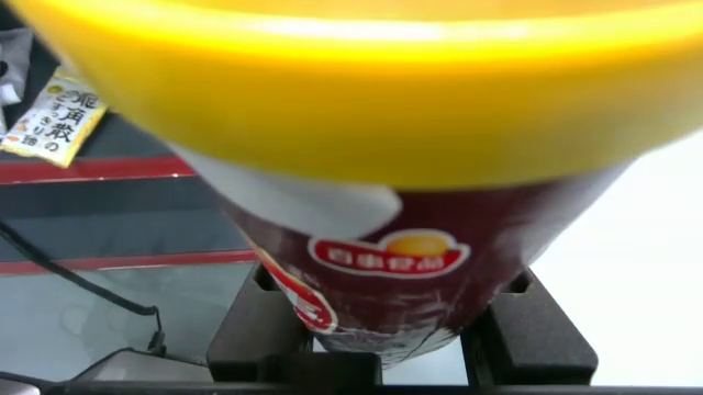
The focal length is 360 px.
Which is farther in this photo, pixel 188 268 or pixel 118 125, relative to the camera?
pixel 188 268

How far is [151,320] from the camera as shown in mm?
956

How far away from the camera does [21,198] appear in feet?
3.252

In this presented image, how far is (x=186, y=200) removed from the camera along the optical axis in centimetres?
101.1

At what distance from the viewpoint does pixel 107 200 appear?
39.44 inches

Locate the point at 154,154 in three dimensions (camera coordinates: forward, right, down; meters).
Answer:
(0.639, -0.345, -0.079)

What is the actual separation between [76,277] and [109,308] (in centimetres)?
12.8

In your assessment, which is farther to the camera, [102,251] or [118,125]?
[102,251]

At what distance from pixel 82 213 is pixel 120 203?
3.85 inches

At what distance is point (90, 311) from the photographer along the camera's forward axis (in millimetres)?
957

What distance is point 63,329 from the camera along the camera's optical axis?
939 millimetres

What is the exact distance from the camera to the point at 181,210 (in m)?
1.002

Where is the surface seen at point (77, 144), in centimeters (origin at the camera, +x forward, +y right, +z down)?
(61.5, -46.4, -9.3)

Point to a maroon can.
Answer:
(385, 252)

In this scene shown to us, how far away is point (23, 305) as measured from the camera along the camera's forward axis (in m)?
0.954

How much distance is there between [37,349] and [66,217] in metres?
0.338

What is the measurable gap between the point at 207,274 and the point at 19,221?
1.661 ft
